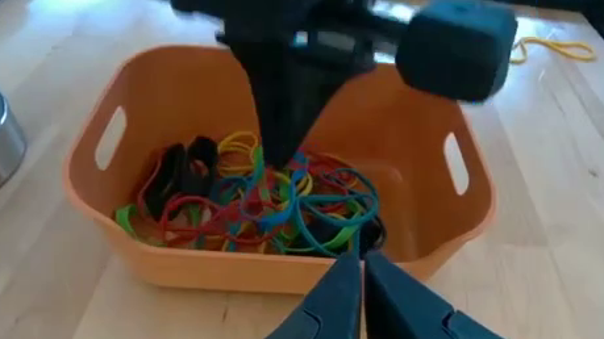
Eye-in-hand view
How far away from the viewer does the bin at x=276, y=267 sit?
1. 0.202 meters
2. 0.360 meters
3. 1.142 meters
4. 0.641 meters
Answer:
1.
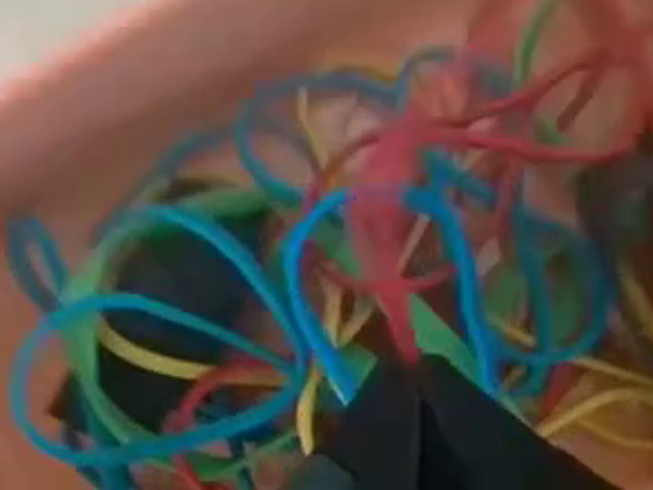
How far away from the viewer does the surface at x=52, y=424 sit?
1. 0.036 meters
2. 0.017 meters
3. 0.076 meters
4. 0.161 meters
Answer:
4.
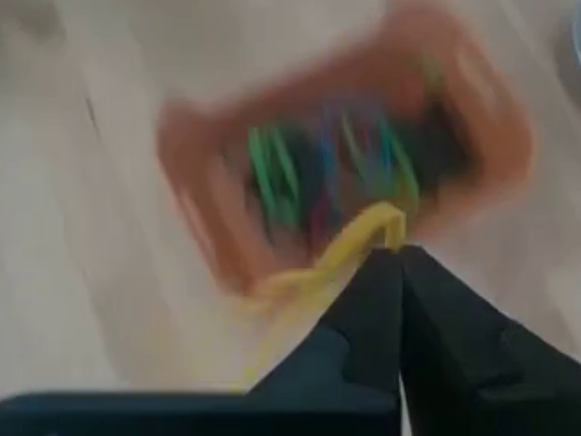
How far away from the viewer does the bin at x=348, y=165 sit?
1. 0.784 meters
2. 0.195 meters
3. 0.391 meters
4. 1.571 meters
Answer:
3.
